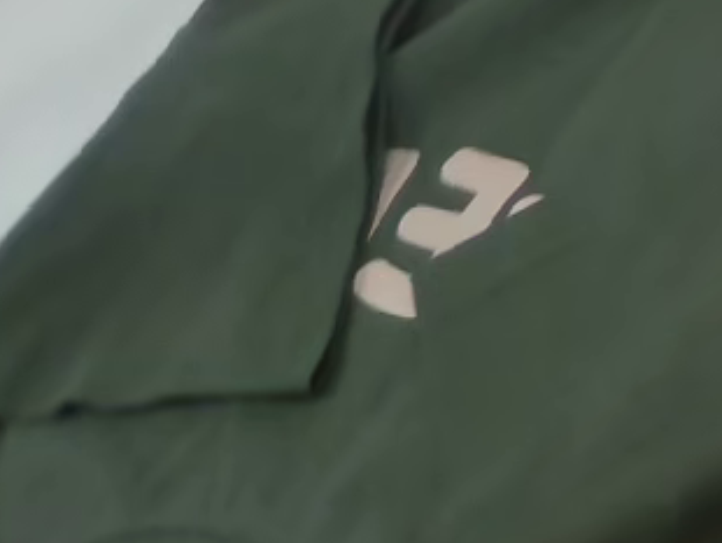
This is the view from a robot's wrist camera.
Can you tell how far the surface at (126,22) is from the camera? 63.0 cm
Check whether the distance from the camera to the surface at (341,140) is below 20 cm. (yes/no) no
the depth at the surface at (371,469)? 35.3 cm
